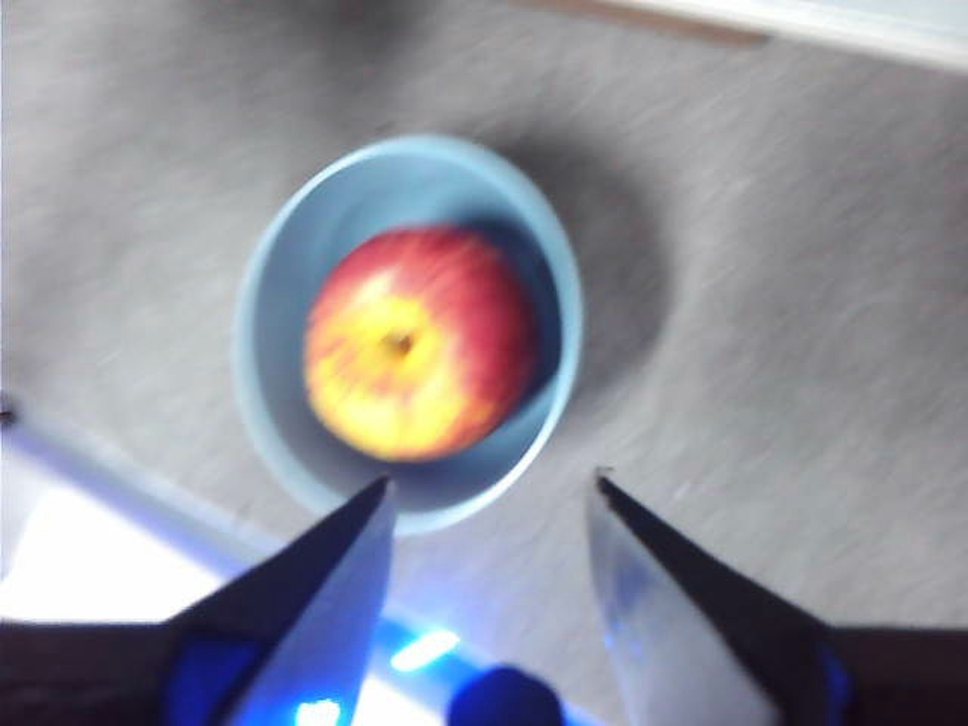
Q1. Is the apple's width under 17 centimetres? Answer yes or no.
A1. yes

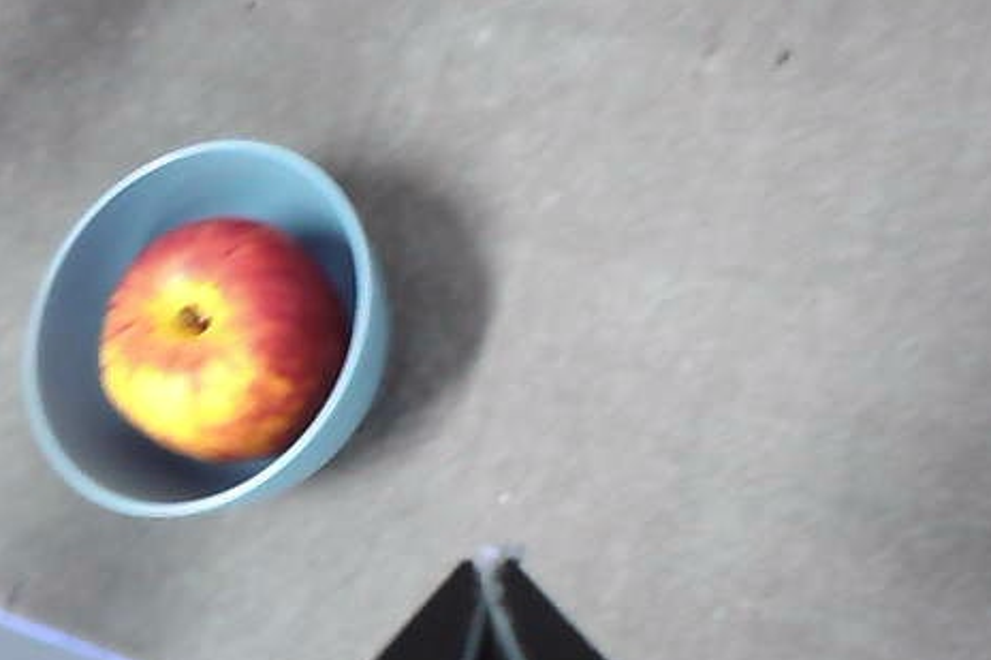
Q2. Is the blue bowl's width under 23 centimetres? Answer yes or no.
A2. yes

